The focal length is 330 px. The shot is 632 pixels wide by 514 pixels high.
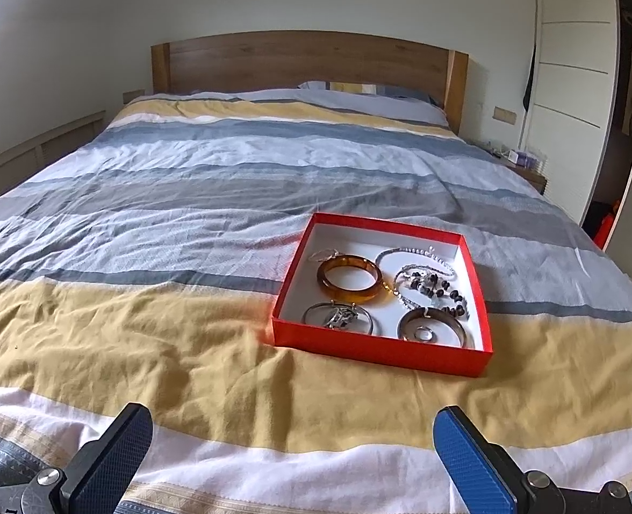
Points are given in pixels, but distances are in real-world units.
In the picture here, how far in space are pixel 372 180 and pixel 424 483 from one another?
58.4 cm

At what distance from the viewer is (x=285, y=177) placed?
667 mm

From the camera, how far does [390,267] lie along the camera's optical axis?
41.1cm

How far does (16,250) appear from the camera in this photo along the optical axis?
401 millimetres

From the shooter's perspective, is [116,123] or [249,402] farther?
[116,123]

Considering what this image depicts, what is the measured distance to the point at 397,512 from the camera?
6.33 inches

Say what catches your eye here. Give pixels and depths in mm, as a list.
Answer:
- bed [178, 332]: 289 mm
- red box [374, 348]: 275 mm

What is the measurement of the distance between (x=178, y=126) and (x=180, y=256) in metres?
1.08

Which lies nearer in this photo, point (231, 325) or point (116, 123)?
point (231, 325)

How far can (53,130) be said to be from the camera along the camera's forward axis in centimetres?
139.0

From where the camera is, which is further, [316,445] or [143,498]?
[316,445]

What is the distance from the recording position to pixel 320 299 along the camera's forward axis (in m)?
0.35

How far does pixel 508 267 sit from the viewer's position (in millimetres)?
427

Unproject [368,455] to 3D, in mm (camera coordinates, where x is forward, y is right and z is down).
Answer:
(193, 38, 132)

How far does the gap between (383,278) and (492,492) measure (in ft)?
1.11

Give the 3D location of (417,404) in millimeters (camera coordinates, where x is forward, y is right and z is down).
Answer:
(245, 86, 118)

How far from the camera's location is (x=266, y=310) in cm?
33.1

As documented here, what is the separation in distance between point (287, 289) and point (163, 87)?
200.4 cm
